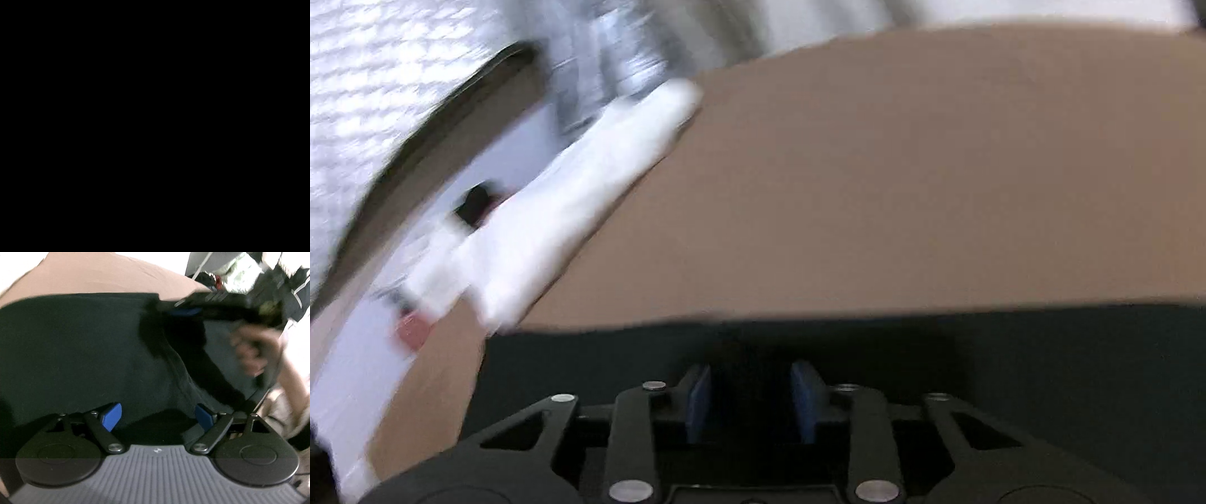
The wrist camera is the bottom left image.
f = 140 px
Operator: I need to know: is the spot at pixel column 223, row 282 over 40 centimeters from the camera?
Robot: yes
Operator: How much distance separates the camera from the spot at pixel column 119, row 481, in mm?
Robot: 43 millimeters
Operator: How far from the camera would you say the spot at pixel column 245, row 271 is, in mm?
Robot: 766 millimeters
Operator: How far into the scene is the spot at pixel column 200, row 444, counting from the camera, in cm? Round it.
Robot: 7 centimeters
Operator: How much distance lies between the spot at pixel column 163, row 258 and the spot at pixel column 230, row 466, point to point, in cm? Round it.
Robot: 91 centimeters
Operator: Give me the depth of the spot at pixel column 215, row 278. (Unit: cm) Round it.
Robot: 94 centimeters
